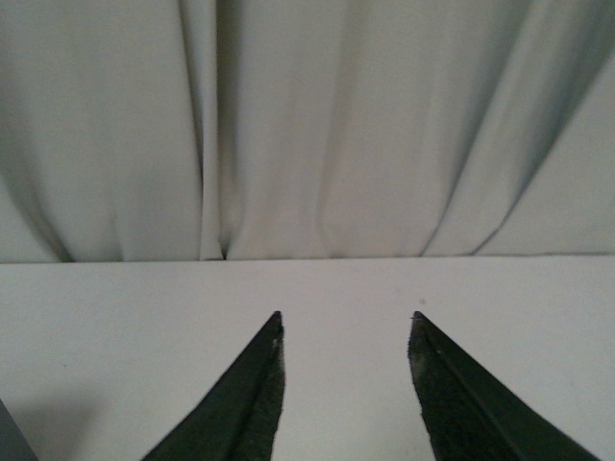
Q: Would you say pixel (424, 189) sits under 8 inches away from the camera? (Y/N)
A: N
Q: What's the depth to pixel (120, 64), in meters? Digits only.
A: 0.366
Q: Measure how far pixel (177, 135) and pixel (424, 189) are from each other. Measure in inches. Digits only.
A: 12.0
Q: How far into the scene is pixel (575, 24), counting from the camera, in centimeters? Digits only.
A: 37.6
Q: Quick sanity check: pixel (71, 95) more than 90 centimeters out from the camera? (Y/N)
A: N
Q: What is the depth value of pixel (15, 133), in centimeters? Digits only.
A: 41.3
